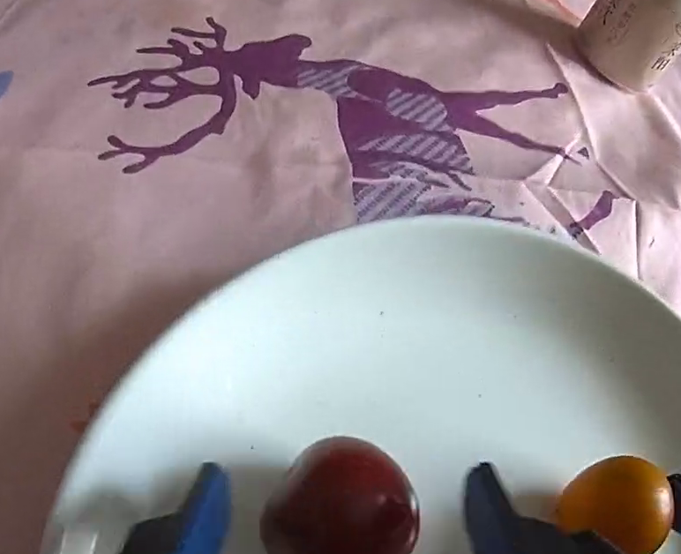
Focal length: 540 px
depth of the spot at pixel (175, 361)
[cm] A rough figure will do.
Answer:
13 centimetres
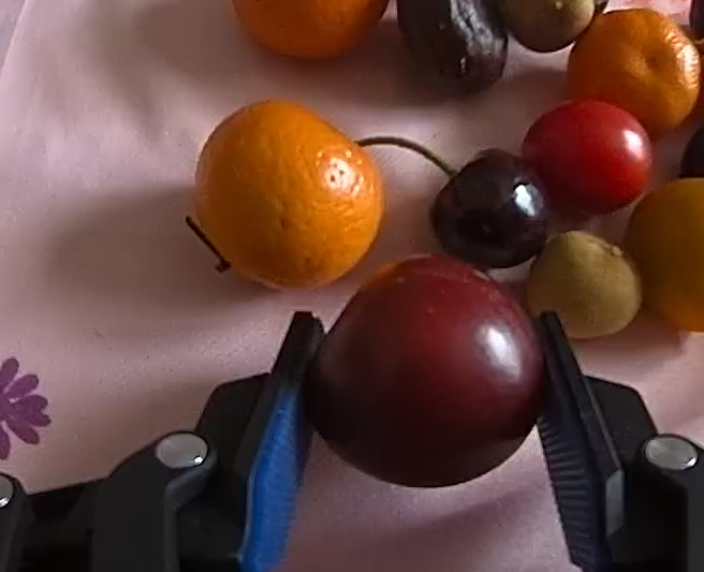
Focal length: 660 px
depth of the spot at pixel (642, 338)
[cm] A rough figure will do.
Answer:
15 centimetres
